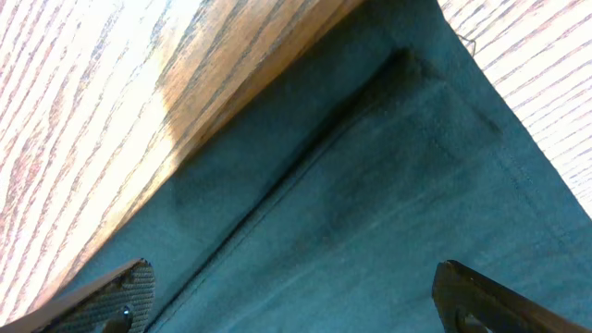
The gripper's remaining advance to be level with the garment @ (375, 175) is 0.069 m.
The horizontal offset in the image from the tool tip to the garment @ (375, 175) is 0.042 m right.
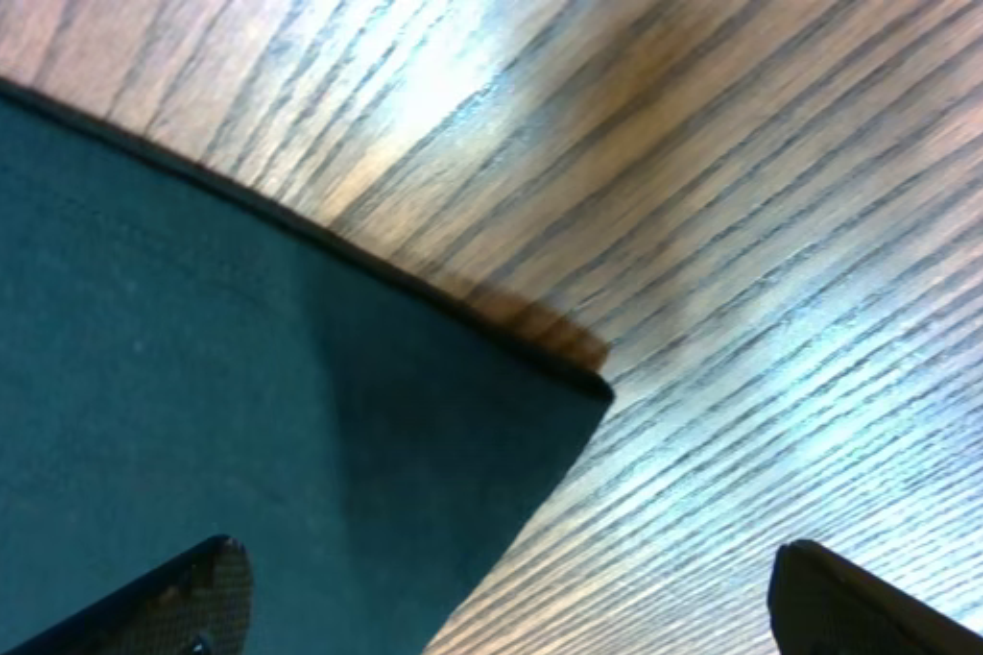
The gripper's remaining advance to be level with the fabric @ (183, 381) is 0.051 m.
The horizontal offset in the image from the tool tip to the fabric @ (183, 381) is 0.073 m left.
